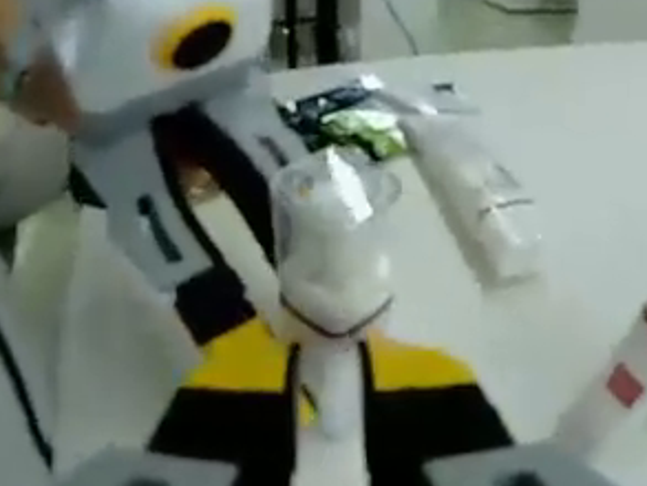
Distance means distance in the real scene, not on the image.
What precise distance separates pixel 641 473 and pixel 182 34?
25.0cm

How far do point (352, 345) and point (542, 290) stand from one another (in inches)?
6.37

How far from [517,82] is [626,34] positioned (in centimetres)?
234.0

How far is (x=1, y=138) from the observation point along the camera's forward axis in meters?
0.738

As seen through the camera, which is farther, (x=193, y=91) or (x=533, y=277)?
(x=533, y=277)

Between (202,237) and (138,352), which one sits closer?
(202,237)

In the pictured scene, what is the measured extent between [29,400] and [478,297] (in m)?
0.228

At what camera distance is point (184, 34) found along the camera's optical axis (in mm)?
116

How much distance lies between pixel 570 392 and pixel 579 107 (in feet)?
1.061

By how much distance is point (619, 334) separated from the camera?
0.211m

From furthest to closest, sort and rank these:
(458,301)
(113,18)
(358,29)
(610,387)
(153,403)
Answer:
(358,29)
(458,301)
(153,403)
(610,387)
(113,18)

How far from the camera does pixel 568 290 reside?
237 millimetres

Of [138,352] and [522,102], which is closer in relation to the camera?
[138,352]

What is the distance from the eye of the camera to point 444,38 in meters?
2.478

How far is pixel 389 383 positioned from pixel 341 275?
0.029 metres

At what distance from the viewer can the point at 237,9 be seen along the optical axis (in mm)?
121

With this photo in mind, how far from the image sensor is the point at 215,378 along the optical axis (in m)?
0.095

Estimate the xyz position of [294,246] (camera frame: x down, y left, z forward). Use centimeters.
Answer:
(0.1, 0.7, 10.9)

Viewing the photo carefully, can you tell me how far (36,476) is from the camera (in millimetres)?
153

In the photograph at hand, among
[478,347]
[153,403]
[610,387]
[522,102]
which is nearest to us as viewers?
[610,387]

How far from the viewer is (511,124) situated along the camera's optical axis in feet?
1.230

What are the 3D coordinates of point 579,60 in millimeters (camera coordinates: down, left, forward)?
(-220, -335, 498)

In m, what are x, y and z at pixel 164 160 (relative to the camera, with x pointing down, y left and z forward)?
(-0.028, 0.058, 0.159)
